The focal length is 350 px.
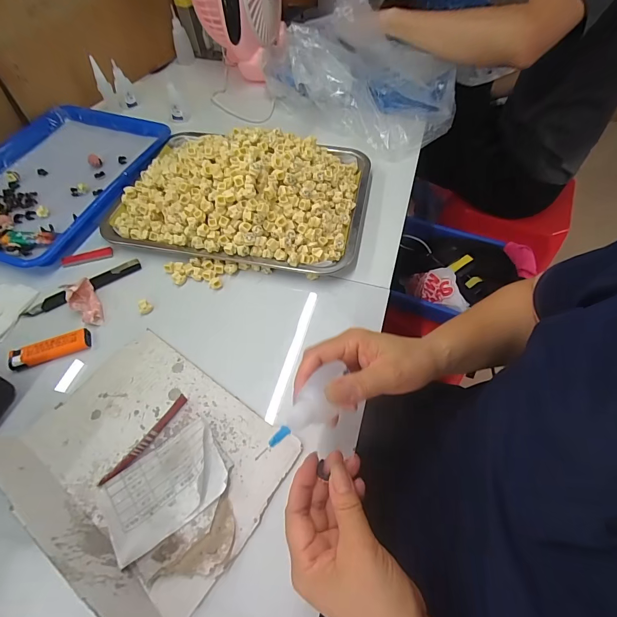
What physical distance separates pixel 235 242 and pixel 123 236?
17.3cm

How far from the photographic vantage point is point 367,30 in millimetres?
567

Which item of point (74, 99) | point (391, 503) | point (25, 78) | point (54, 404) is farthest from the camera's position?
point (74, 99)

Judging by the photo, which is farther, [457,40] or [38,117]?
[38,117]

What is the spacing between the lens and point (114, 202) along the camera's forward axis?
517 mm

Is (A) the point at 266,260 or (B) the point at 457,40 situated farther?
(B) the point at 457,40

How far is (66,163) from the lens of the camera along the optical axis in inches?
22.78

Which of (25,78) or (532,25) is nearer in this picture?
(532,25)

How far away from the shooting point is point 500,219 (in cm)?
93.9

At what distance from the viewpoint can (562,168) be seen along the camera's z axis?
765 millimetres

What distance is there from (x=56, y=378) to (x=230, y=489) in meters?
0.233

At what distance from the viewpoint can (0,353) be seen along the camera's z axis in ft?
1.322

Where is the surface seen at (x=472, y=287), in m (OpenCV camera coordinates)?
(0.351, -0.046, 0.742)

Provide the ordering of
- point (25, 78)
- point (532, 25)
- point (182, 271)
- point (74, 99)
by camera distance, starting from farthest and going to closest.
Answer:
point (74, 99) → point (25, 78) → point (532, 25) → point (182, 271)

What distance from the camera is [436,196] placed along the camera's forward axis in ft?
4.111

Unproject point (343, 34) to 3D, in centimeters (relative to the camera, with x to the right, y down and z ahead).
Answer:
(5.8, -45.7, 57.7)

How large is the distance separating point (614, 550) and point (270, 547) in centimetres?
23.2

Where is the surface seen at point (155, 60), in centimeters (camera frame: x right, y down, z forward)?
(-34.4, -55.9, 78.0)

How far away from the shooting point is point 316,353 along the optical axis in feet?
0.893

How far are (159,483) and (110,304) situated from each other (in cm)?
22.7

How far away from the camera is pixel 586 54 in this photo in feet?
2.076

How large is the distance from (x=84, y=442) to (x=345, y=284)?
327 millimetres

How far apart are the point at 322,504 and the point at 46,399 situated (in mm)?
309
